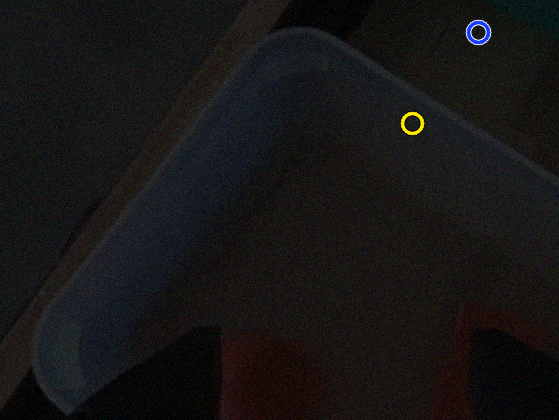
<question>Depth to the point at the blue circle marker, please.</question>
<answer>25.3 cm</answer>
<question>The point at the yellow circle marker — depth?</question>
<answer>19.8 cm</answer>
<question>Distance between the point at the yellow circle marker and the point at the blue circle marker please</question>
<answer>7.7 cm</answer>
